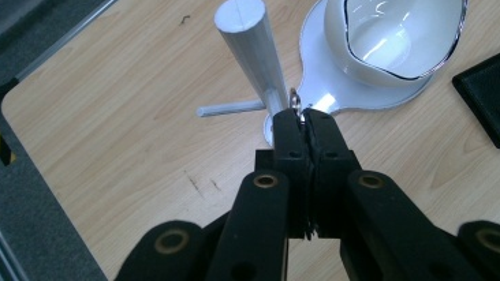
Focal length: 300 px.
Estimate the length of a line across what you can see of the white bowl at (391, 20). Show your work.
Physical size ≈ 13.6 cm
Endpoints: (324, 20), (463, 20)
Size in the image = 463 − 324 = 139 px
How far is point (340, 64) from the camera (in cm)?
30.7
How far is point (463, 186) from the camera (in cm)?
32.4
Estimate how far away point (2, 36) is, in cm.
117.1
